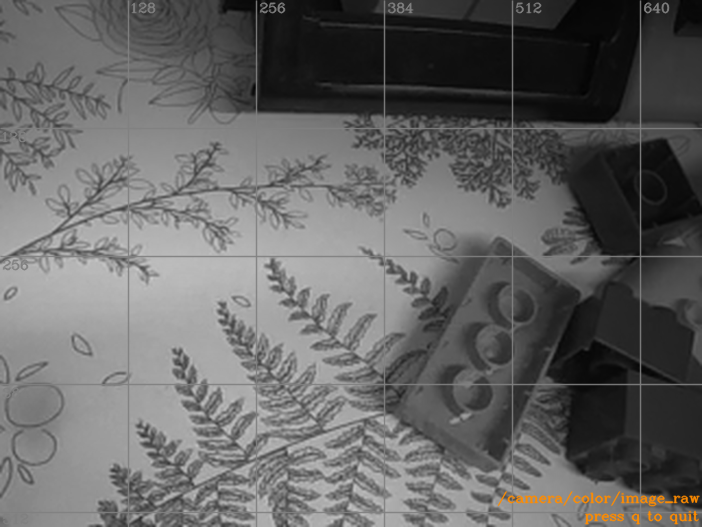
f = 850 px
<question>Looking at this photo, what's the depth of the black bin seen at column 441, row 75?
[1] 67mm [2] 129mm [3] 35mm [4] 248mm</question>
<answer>4</answer>
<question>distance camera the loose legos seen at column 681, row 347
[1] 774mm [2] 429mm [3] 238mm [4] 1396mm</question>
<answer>3</answer>
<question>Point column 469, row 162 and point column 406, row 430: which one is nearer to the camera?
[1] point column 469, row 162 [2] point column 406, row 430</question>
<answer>2</answer>
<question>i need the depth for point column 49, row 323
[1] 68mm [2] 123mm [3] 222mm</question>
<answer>3</answer>
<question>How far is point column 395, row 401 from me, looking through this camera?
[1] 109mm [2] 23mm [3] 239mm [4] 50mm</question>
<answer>3</answer>
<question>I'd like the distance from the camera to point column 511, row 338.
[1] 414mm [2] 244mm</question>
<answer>2</answer>
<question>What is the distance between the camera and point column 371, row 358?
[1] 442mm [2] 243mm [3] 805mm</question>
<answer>2</answer>
